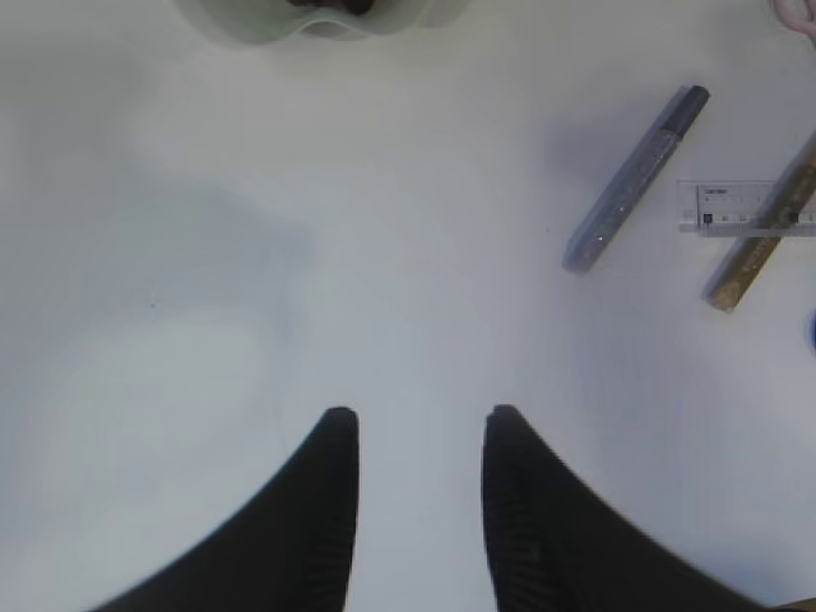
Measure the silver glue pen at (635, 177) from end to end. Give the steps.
Actual size ≈ 12.9 cm
Edge pixels: (569, 270), (701, 87)
Size in the image = √((701 - 569)² + (270 - 87)²) = 226 px
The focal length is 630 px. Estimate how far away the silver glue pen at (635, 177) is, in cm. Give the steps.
Distance from the camera = focal length × actual size / size in the image = 630 × 12.9 / 226 = 36.0 cm
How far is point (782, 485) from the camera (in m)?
0.357
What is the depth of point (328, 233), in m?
0.351
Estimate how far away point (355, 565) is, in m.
0.337
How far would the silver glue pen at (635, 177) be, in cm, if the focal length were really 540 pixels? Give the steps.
Distance from the camera = focal length × actual size / size in the image = 540 × 12.9 / 226 = 30.8 cm
